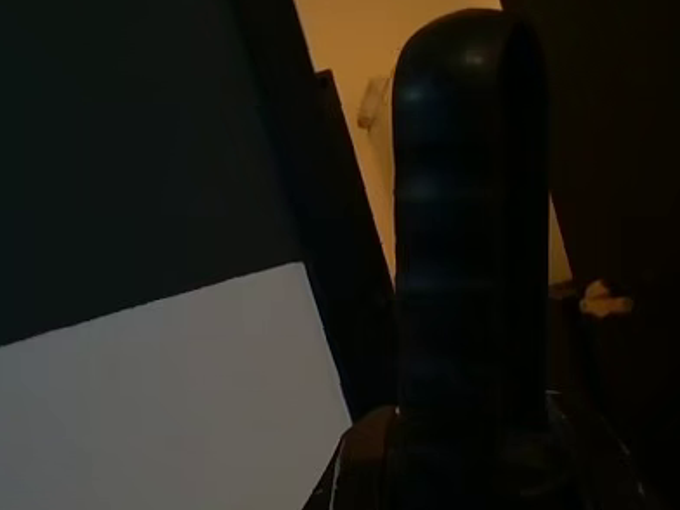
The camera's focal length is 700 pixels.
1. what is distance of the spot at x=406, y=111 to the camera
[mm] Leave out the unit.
69
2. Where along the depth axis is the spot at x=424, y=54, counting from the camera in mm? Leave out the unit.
69
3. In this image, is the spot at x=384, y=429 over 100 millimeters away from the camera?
nope
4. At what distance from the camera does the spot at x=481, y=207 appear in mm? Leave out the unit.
66
